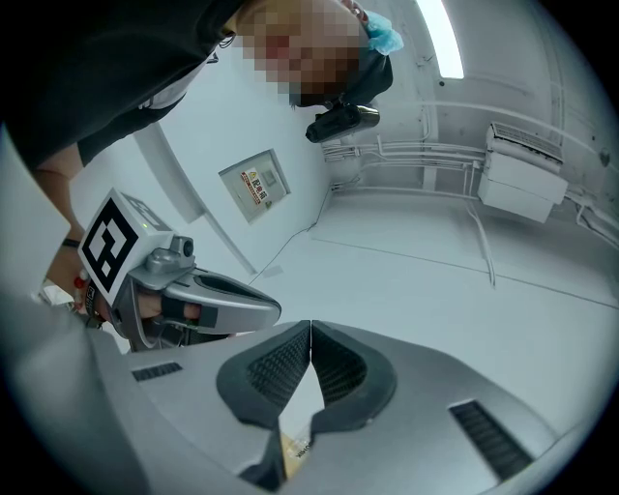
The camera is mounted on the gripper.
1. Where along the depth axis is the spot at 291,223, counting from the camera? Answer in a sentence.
That's 1.50 m.
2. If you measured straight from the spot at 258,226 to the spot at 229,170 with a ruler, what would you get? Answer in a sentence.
It comes to 0.50 m.
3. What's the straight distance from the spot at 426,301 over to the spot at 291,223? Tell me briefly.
About 1.33 m.
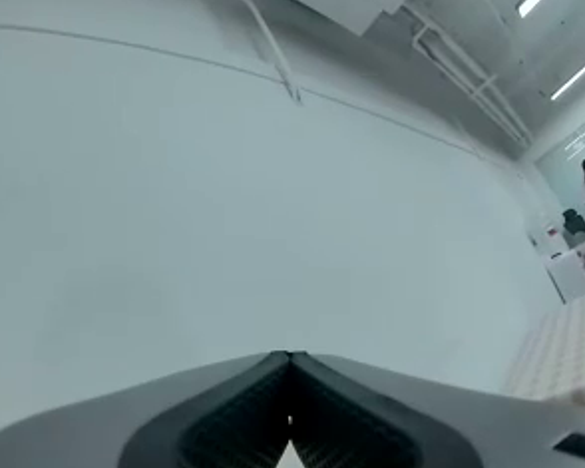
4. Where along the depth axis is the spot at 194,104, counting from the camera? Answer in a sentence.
That's 0.80 m.
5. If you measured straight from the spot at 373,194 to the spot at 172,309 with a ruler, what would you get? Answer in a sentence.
It comes to 0.85 m.
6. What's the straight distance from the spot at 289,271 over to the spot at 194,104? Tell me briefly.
About 0.55 m.
